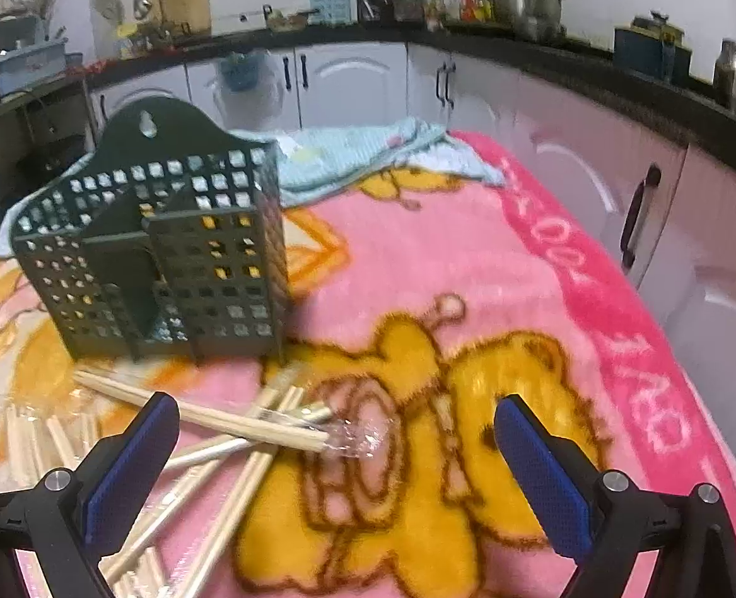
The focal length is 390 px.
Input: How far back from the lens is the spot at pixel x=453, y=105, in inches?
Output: 36.3 inches
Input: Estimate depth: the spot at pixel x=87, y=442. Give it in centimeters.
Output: 17.5 centimeters
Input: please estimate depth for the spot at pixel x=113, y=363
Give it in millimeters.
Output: 232 millimeters
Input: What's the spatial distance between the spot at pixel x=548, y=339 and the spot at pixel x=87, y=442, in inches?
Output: 12.1 inches
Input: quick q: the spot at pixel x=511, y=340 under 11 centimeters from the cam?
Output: No
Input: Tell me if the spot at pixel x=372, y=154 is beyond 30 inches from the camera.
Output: No
